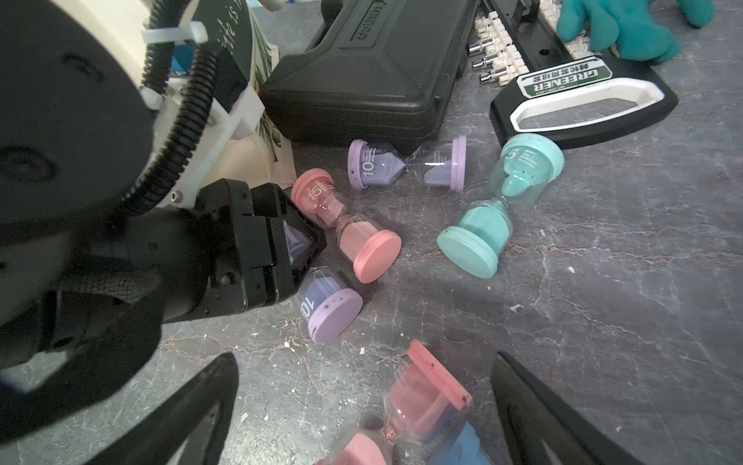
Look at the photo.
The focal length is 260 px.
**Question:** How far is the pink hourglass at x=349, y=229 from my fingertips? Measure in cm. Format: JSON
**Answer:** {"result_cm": 13.0}

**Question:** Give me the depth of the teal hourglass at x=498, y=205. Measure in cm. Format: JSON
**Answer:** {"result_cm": 18.4}

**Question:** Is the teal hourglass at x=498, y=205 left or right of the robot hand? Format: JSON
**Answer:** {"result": "right"}

